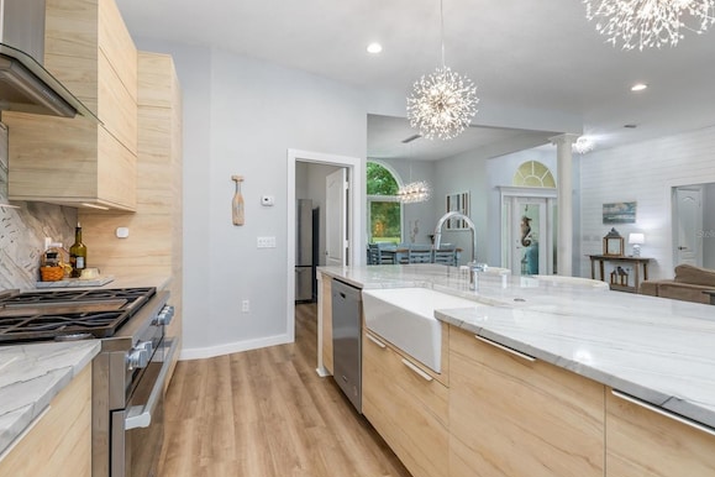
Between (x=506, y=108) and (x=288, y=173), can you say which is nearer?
(x=288, y=173)

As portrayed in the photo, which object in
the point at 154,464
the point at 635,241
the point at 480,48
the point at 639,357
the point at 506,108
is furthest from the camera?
the point at 635,241

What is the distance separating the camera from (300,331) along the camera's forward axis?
4.34 meters

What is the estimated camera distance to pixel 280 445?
6.62 feet

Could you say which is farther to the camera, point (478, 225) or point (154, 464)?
point (478, 225)

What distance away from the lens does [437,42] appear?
3475 mm

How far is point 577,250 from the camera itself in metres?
8.64

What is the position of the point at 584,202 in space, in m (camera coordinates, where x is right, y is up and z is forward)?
(5.27, 0.86, 8.55)

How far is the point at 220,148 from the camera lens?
3509mm

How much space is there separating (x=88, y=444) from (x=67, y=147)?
149 cm

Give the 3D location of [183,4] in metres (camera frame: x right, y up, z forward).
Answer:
(-1.38, 1.85, 2.77)

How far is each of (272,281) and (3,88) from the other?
2747mm

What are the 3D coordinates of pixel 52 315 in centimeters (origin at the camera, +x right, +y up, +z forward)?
(-108, -27, 123)

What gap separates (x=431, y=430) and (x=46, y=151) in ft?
7.34

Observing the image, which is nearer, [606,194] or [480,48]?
[480,48]

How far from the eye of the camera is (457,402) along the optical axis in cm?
133

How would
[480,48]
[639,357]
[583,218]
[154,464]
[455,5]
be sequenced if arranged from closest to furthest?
[639,357] → [154,464] → [455,5] → [480,48] → [583,218]

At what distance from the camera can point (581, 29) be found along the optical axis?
3.27 m

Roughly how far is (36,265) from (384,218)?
24.6ft

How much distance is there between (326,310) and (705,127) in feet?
24.5

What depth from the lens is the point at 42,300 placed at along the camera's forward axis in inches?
60.1

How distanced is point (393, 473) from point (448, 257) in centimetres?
535

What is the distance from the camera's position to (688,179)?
6.56 meters
